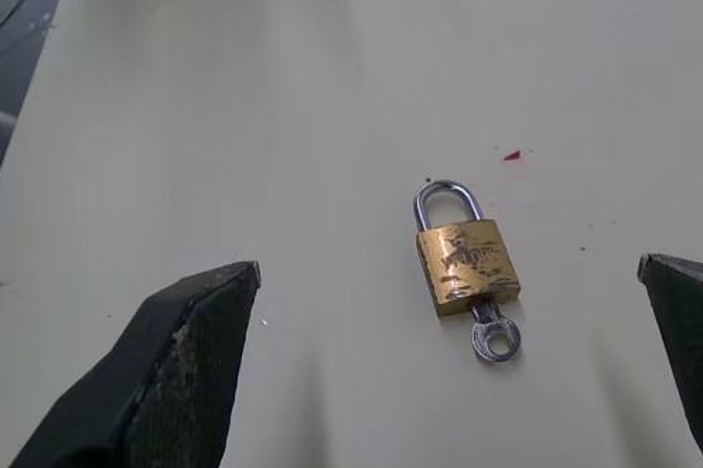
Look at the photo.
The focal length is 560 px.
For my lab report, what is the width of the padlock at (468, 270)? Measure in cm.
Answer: 2.4 cm
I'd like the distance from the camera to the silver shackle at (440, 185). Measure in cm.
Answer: 17.7 cm
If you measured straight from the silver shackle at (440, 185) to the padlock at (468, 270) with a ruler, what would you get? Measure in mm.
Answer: 36 mm
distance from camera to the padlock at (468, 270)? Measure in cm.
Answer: 15.2 cm
